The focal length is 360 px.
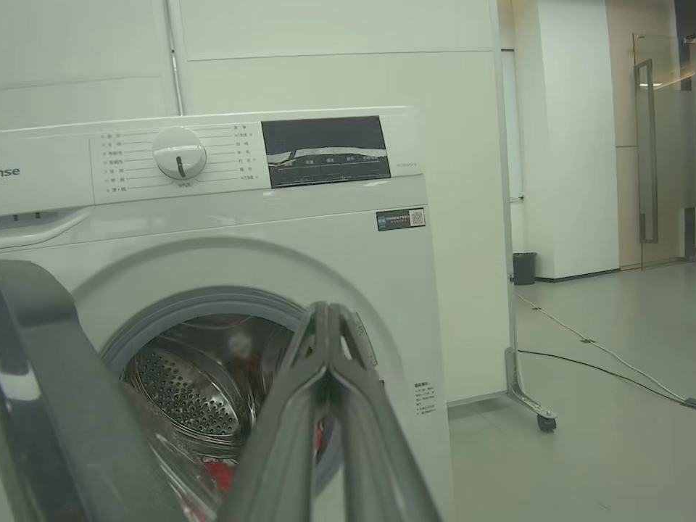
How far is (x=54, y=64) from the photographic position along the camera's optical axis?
84.5 cm

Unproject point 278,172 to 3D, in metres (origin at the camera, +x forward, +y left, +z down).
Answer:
(0.408, 0.079, -0.100)

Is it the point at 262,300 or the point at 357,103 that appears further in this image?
the point at 357,103

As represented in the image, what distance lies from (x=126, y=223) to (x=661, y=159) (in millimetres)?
4256

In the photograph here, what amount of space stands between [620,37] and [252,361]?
3.99 metres

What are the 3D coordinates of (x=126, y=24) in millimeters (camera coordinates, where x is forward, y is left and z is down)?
(874, 561, -602)

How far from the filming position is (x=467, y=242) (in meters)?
1.12

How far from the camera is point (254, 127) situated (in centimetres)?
40.6

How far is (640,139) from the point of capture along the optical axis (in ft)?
10.31

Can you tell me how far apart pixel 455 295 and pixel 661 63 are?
3638 mm

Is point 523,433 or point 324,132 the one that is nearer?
point 324,132

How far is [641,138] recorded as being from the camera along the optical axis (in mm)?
3143

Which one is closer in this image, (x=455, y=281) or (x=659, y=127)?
(x=455, y=281)

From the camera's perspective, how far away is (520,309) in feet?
8.01

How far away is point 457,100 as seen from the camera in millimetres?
1067

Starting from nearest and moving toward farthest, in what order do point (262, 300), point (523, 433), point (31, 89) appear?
point (262, 300)
point (31, 89)
point (523, 433)

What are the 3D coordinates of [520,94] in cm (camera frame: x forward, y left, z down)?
(311.5, -148.1, -142.4)

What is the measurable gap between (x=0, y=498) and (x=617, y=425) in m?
1.43

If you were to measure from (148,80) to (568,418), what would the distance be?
62.31 inches

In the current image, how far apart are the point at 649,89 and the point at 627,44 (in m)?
0.44

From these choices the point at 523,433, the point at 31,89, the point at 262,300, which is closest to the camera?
the point at 262,300

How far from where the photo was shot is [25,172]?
0.35m

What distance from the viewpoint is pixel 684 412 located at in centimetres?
107.8
